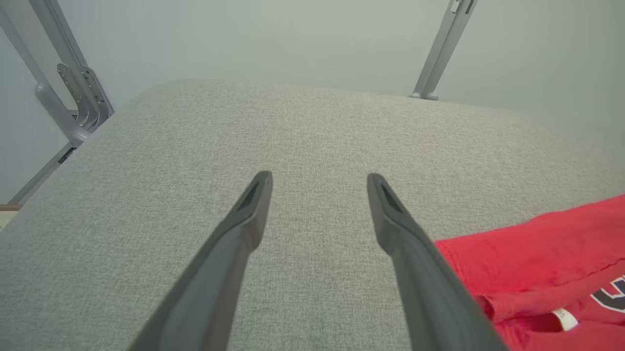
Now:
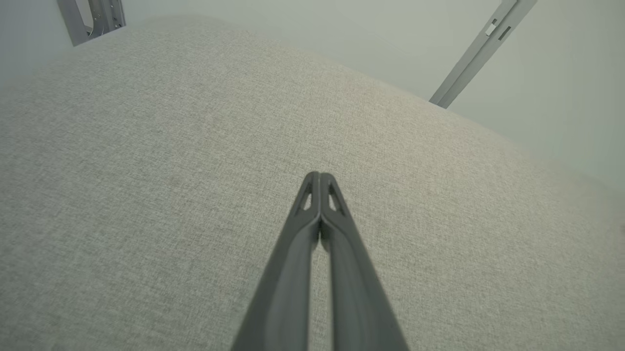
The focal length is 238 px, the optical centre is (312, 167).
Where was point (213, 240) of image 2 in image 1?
[254, 323]
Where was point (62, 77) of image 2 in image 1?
[72, 196]
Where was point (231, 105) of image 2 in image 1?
[232, 175]
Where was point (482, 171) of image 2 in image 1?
[485, 163]
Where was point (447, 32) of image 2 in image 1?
[413, 21]
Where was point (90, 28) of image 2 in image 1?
[75, 111]
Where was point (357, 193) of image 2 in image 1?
[372, 230]
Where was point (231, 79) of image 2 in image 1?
[224, 146]
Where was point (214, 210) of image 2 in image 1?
[247, 293]
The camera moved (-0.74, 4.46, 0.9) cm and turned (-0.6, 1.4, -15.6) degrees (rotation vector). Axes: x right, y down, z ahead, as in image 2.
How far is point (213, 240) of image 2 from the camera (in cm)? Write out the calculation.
In image 1: (254, 323)
Lens distortion: small
With the camera's turn undone = (254, 323) rotated by (0.6, -1.4, 15.6) degrees = (209, 299)
Parallax in y = 299 - 240 = 59 px
Pixels from centre = 299 - 167 = 132 px
Depth = (focal length × move down - pixels from centre × move ahead) / parallax = (238 × 4.46 - 132 × 0.9) / 59 = (1061.48 - 118.8) / 59 = 942.68 / 59 = 16.0 cm
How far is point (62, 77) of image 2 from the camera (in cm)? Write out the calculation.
In image 1: (72, 196)
Lens distortion: too large to triangulate
Depth ≈ 20.6 cm
